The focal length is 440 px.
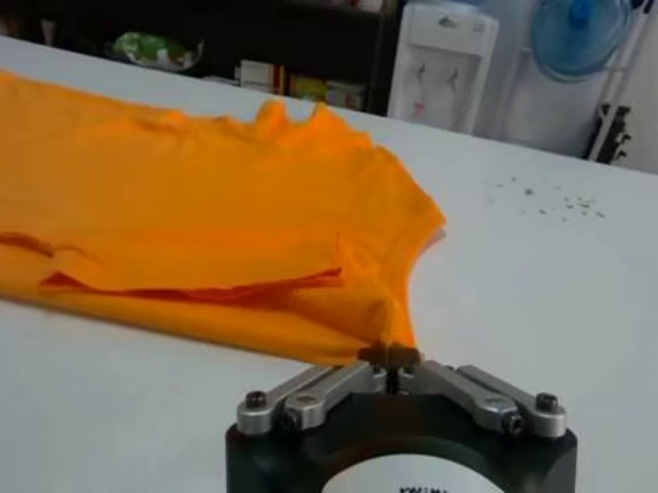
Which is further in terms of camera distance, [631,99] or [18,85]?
[631,99]

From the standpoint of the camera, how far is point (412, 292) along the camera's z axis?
280 millimetres

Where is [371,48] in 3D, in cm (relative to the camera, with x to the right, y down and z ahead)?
(17.4, -79.1, 174.8)

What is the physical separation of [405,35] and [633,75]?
2.999 feet

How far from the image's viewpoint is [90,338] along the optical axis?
0.748 ft

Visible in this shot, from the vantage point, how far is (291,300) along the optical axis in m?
0.256

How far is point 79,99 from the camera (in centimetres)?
50.5

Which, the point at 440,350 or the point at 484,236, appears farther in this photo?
the point at 484,236

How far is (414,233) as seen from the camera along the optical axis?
33.1 cm

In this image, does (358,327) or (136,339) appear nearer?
(136,339)

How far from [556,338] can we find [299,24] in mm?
1832

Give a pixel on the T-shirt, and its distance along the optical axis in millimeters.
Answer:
(172, 201), 354 millimeters

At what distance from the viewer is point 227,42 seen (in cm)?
192.9

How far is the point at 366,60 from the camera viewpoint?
178.5 centimetres

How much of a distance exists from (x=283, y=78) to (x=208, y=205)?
1.665 meters

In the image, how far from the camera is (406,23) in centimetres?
135.0

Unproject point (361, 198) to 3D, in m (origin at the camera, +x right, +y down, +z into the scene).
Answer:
(0.029, -0.041, 0.379)

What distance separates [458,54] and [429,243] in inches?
48.73
